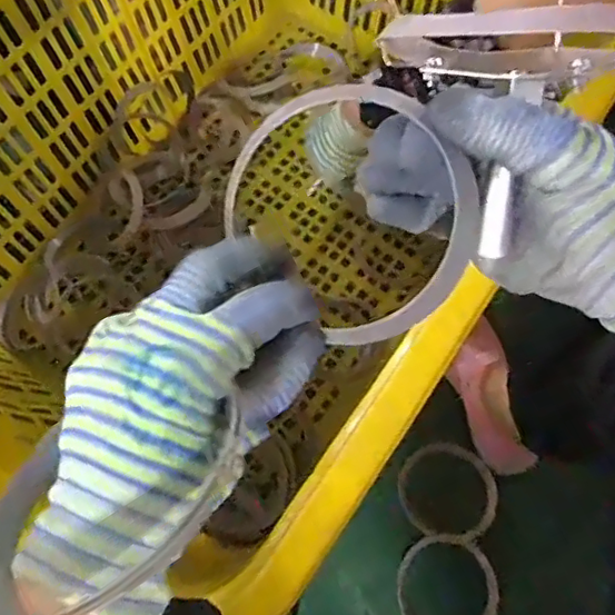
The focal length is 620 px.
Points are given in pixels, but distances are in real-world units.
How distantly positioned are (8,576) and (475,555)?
2.062 ft

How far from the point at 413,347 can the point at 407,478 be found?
1.330 ft

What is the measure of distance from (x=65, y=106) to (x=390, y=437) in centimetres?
61.7

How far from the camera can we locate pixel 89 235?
868 mm

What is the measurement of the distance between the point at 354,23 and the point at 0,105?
0.578 metres

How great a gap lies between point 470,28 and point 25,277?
30.86 inches

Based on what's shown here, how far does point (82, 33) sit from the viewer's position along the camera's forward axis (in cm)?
73.6

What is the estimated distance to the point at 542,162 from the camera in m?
0.237

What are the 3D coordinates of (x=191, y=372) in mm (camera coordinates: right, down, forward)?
(-41, 22, 223)

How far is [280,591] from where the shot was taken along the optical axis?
0.357 meters

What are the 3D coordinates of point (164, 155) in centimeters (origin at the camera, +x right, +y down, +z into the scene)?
(-20.7, -22.0, 87.9)

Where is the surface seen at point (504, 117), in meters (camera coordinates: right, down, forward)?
(0.077, -0.075, 0.239)

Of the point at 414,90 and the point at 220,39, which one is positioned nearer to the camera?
the point at 414,90

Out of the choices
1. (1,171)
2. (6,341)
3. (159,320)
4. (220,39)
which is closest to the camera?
(159,320)

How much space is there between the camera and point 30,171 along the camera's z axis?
78.8cm

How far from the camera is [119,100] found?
2.784 feet

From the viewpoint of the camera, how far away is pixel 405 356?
421 millimetres

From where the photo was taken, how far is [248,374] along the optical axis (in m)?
0.256

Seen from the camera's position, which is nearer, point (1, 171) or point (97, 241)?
point (1, 171)

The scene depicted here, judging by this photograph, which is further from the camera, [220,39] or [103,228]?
[220,39]

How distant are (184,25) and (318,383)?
1.789ft

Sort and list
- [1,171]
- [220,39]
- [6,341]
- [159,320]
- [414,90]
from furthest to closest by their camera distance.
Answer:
1. [220,39]
2. [6,341]
3. [1,171]
4. [414,90]
5. [159,320]

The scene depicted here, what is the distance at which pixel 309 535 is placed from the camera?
0.380m
